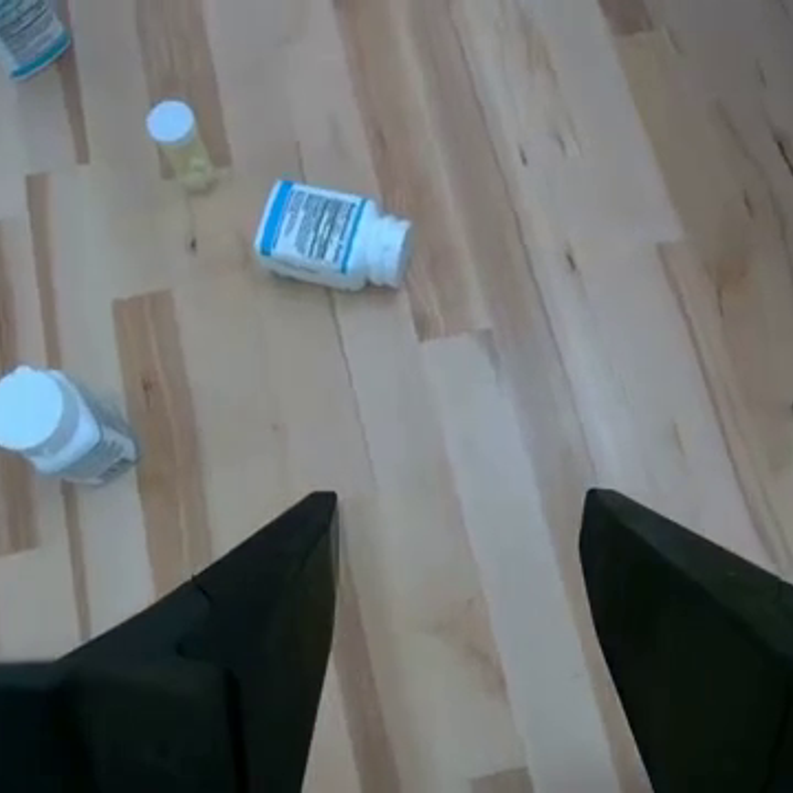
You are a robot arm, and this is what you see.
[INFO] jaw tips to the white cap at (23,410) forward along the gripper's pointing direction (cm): 21.8
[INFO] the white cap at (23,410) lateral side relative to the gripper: left
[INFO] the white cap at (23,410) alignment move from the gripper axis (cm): 19.0 to the left and 6.7 down
